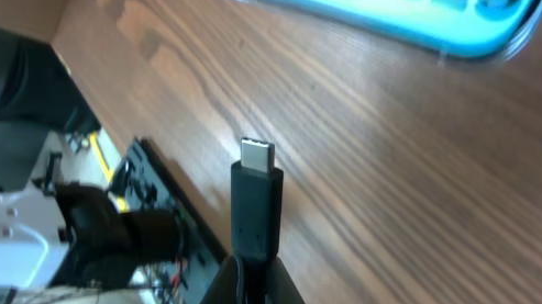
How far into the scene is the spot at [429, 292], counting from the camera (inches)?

10.7 in

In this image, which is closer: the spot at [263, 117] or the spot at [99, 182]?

The spot at [263, 117]

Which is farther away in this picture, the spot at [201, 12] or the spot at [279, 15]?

The spot at [201, 12]

